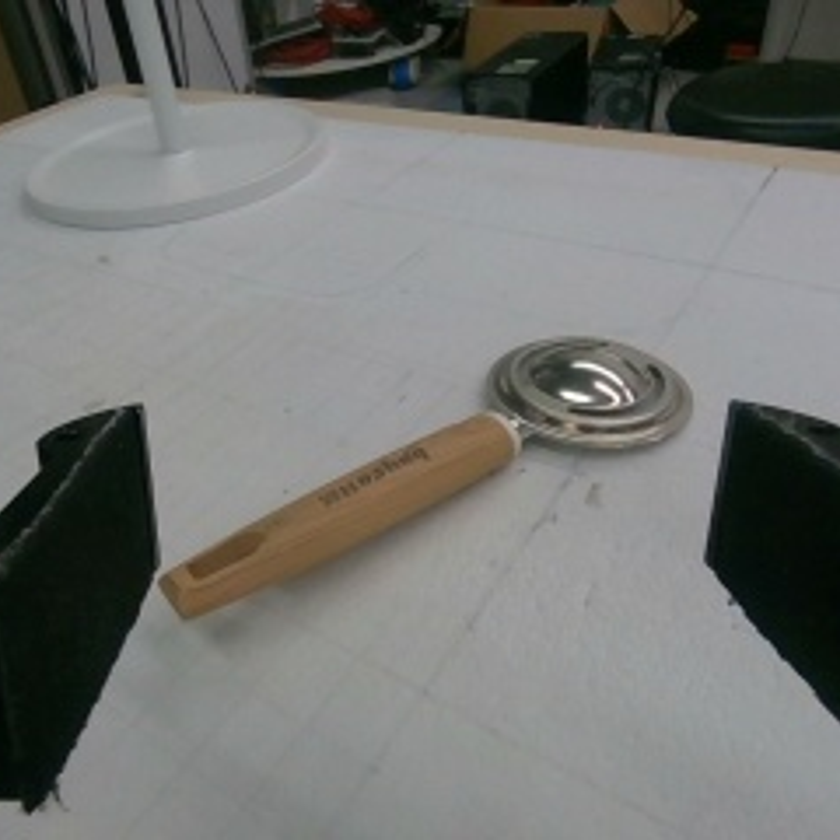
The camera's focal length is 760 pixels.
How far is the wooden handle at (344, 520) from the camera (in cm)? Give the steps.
Physical size ≈ 2.0 cm
Endpoints: (326, 485), (356, 544)
Apparent size = sqrt((356 - 326)^2 + (544 - 485)^2) = 66 px
Distance from the camera = focal length * physical size / apparent size = 760 * 2.0 / 66 = 23.0 cm
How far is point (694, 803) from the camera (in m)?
0.169
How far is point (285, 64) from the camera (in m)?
3.055
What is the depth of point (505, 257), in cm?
37.7
